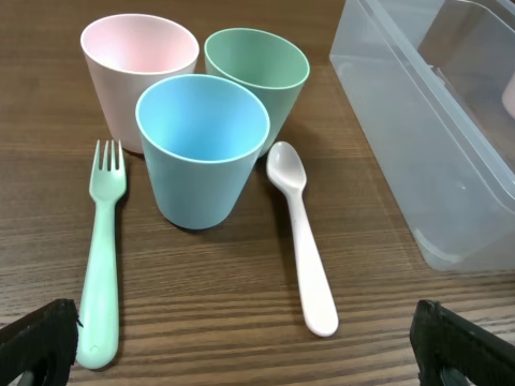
- If the picture were flipped upside down, would the teal fork at (99, 310) be below the pink cup at (142, 49)?
= no
- To spot the pink cup at (142, 49) near the end of an edge-to-edge sweep of the photo, should the sweep begin at the left or right edge?
= right
- Sweeping your gaze down the frame from its upper edge, which would you notice first, the teal fork at (99, 310) or the pink cup at (142, 49)?
= the pink cup
- To keep clear of the pink cup at (142, 49), should the operator jog the gripper to the left or right, as seen in the camera image?
= right
